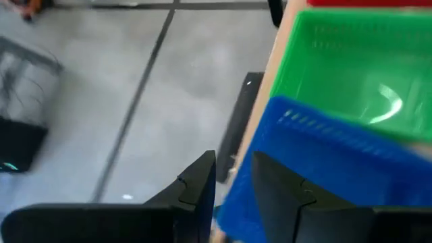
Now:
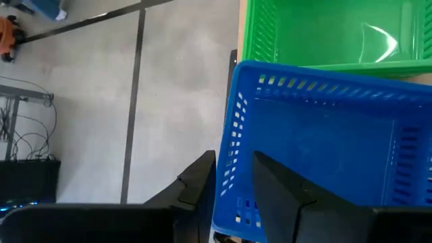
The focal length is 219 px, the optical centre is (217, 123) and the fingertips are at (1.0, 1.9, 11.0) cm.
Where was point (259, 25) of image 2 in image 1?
[291, 65]
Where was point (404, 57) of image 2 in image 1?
[405, 123]
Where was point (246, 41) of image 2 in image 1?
[278, 75]
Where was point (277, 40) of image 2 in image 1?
[302, 80]
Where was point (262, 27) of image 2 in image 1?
[294, 66]
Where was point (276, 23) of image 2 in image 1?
[304, 65]
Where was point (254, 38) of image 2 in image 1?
[285, 74]
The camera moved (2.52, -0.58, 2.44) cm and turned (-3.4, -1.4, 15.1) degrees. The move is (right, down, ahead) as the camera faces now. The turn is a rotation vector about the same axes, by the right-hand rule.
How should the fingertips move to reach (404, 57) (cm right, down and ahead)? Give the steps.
Match in image 1: (405, 123)
Lens distortion: small
With the camera's turn undone = (405, 123) rotated by (3.4, 1.4, -15.1) degrees = (408, 59)
Parallax in x = 408 - 404 = 4 px, too small to triangulate
Depth by eye ~ 20.3 cm
Right of the camera ~ 17.6 cm
Down from the camera ~ -6.2 cm
From the fingertips = (right, down, depth) - fingertips = (17.6, -6.2, 20.3) - (1.0, 1.9, 11.0) = (16.6, -8.1, 9.3) cm
Between the fingers? no
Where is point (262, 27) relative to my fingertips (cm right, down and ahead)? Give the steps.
Match in image 1: (294, 66)
Lens distortion: small, but the point shifts too little to triangulate reliably
Depth by eye ~ 22.7 cm
Right of the camera = (x - centre x) * depth / focal length = (262 - 217) * 22.7 / 219 = 4.7 cm
Down from the camera = (y - centre y) * depth / focal length = (27 - 123) * 22.7 / 219 = -10.0 cm
From the fingertips = (right, down, depth) - fingertips = (4.7, -10.0, 22.7) - (1.0, 1.9, 11.0) = (3.7, -11.9, 11.7) cm
Between the fingers? no
